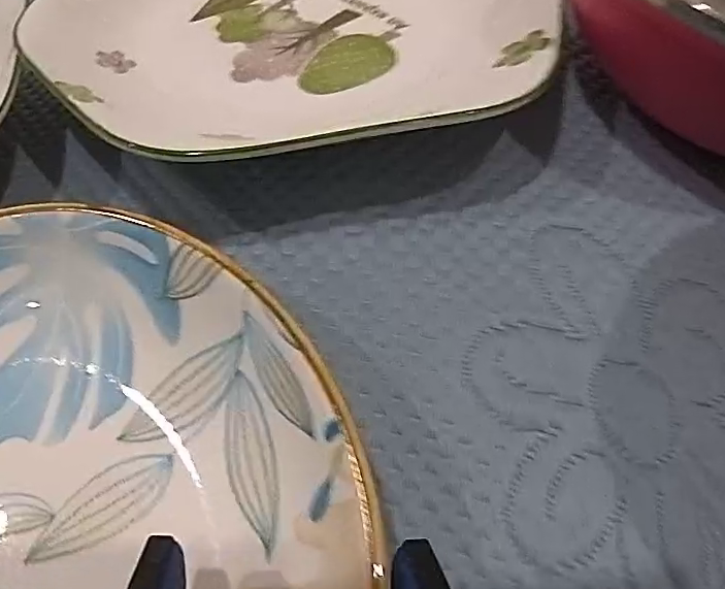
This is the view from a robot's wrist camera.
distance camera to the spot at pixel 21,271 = 6.3 inches
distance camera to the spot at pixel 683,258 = 6.8 inches
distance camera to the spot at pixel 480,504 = 5.5 inches
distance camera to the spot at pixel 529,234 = 7.0 inches
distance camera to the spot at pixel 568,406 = 6.0 inches
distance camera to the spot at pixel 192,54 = 8.6 inches
